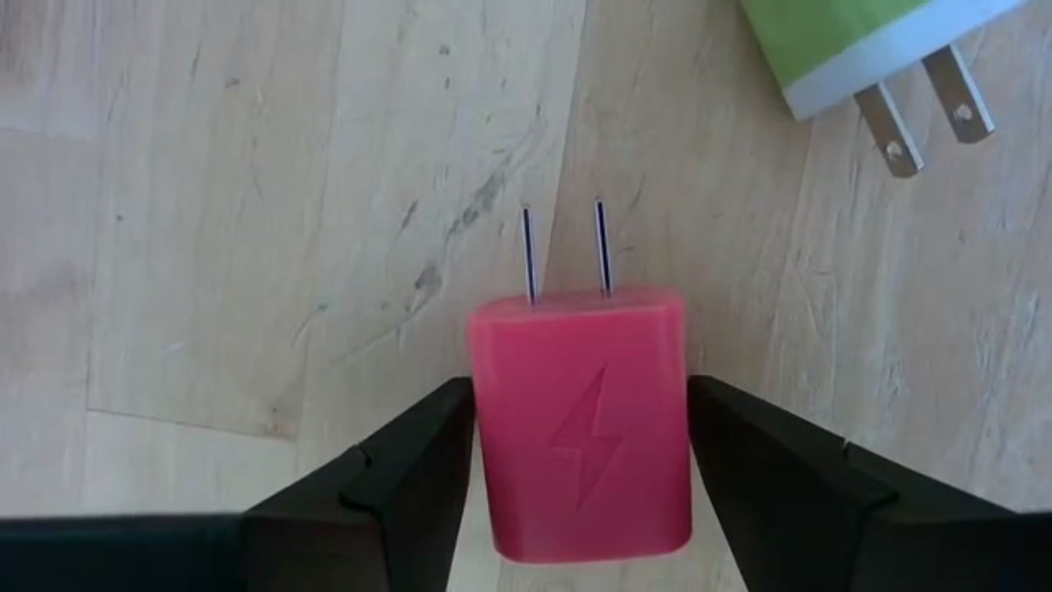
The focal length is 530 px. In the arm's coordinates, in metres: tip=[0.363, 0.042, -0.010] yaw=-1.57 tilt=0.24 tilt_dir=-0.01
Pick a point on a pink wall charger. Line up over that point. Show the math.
Pink wall charger: at (582, 431)
Going straight down, the gripper lands at: (579, 394)
Gap right in the picture ≈ -0.002 m
Gap up in the picture ≈ 0.000 m
Picture right, in the arm's axes = (cos(yaw), sin(yaw)) = (cos(-1.57), sin(-1.57)) = (0.001, -1.000)
Picture up, in the arm's axes = (-sin(yaw), cos(yaw)) = (1.000, 0.001)
Move = gap right · picture right + gap up · picture up = -0.002 · (0.001, -1.000) + 0.000 · (1.000, 0.001) = (0.000, 0.002) m
New position = tip + move = (0.363, 0.042) + (0.000, 0.002) = (0.363, 0.044) m
Distance to move = √(0.000² + 0.002²) = 0.002 m
Lined up before the move (within 0.02 m)? 0.002 < 0.02, so yes
